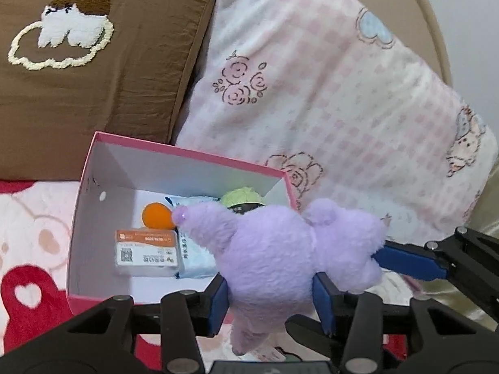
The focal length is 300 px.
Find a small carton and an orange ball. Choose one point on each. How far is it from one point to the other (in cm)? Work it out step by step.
Small carton: pixel (145, 252), depth: about 35.4 cm
Orange ball: pixel (157, 216), depth: about 38.7 cm
Offset in the image plane: about 4.5 cm
Depth offset = 38.7 - 35.4 = 3.3 cm
Distance = sqrt(offset in the image plane^2 + depth offset^2) = sqrt(4.5^2 + 3.3^2) = 5.6 cm
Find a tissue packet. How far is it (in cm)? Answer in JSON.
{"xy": [196, 258], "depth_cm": 40.1}
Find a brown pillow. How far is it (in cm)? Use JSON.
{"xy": [43, 59], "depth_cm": 26.1}
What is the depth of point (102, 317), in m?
0.079
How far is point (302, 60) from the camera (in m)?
0.362
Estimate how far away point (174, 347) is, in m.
0.066
